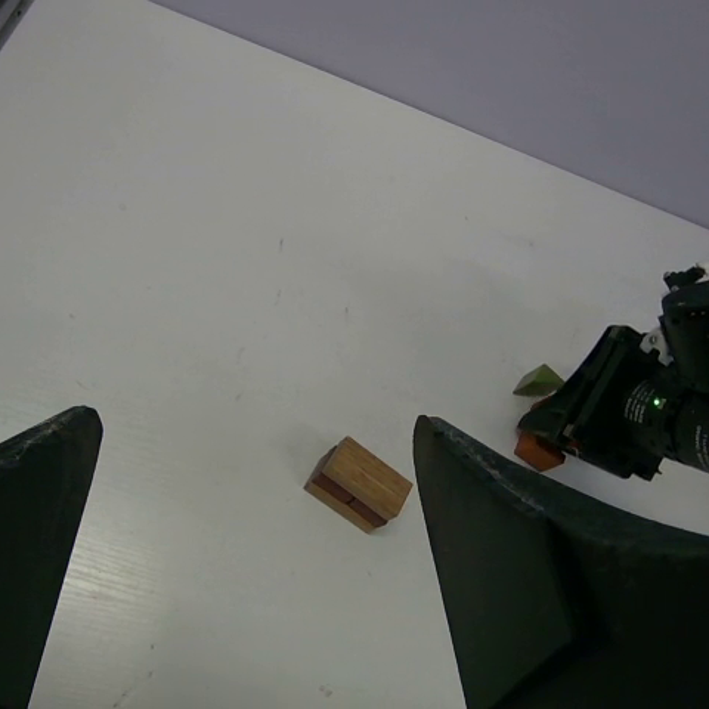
Is the separation between the brown block at [362, 488] and the tool tip below 450 mm?
Answer: Yes
